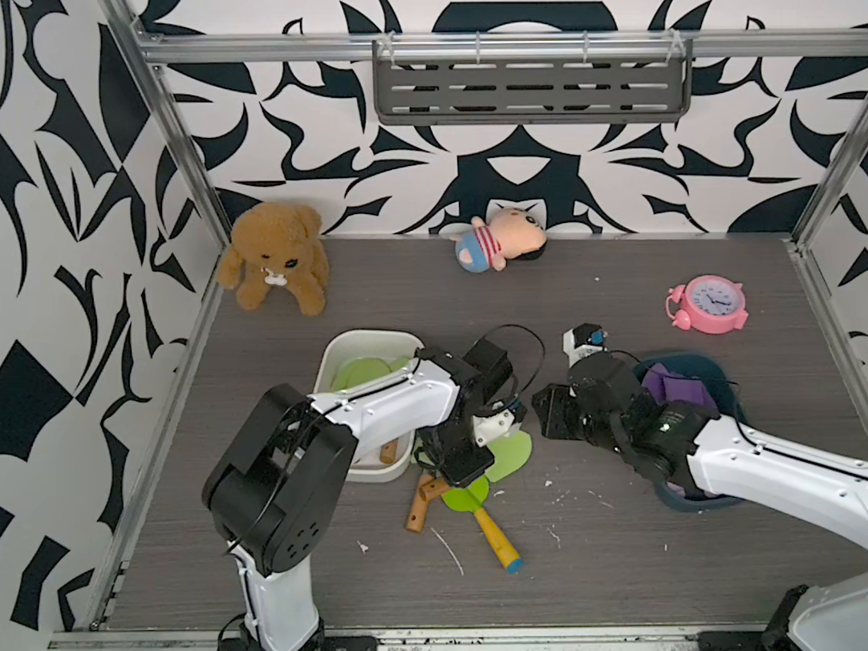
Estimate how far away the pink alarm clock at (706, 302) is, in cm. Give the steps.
Edge pixels: (706, 272), (706, 333)
Actual span ≈ 11.3 cm
Apparent span = 333 - 272 = 61 px
Focal length ≈ 610 px
Distance = focal length · actual span / apparent span = 610 · 11.3 / 61 = 113.0 cm
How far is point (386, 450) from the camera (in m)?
0.544
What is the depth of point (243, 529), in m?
0.485
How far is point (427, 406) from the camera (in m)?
0.591
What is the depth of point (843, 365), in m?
1.082
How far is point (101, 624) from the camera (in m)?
0.806
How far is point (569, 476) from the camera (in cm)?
91.4
